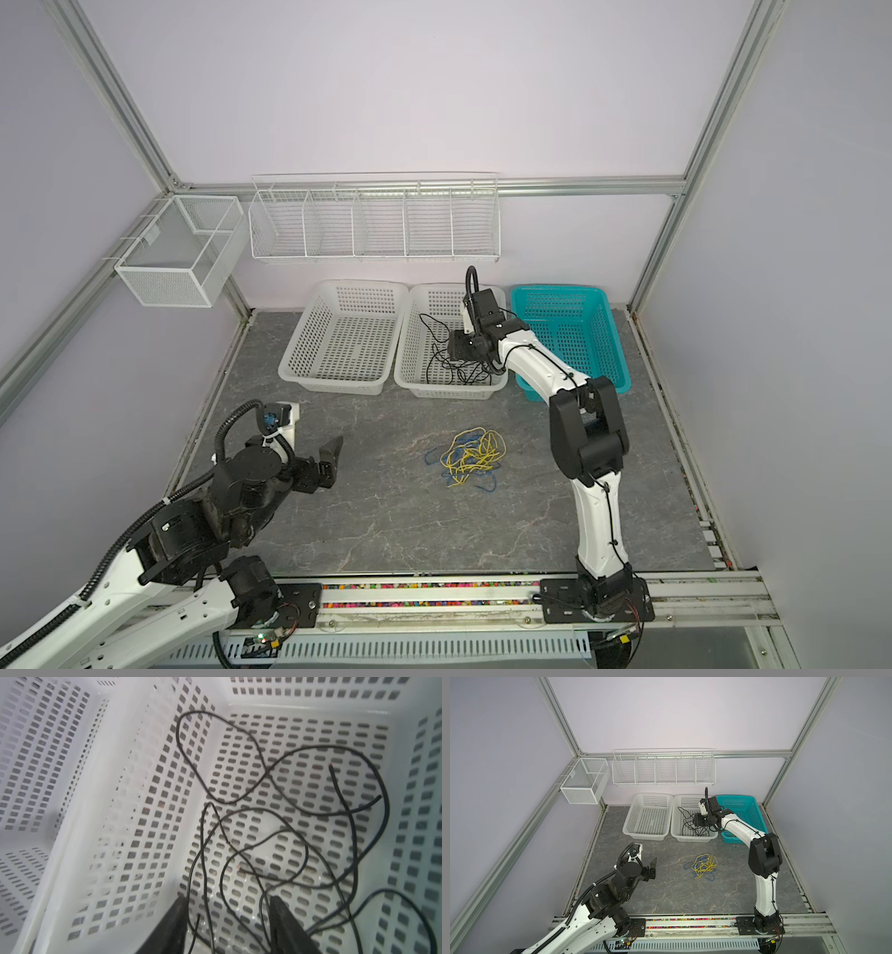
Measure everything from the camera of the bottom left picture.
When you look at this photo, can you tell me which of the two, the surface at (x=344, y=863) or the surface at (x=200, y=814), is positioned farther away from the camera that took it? The surface at (x=200, y=814).
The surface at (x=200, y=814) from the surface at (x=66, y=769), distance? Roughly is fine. 28 centimetres.
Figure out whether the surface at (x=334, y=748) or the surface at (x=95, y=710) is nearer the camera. The surface at (x=334, y=748).
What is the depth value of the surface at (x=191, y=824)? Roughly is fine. 22 centimetres.
